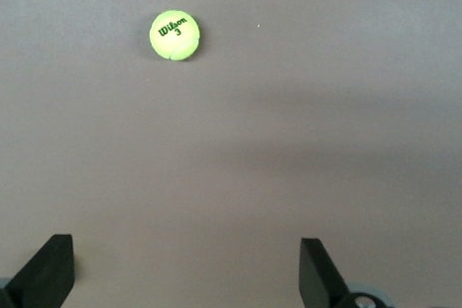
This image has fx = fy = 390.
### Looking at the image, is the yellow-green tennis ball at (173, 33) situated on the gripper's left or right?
left

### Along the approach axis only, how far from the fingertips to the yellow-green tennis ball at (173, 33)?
0.360 m

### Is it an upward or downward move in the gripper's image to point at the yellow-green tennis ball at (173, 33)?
up

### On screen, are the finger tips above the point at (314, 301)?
yes

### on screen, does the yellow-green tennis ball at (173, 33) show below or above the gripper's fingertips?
above

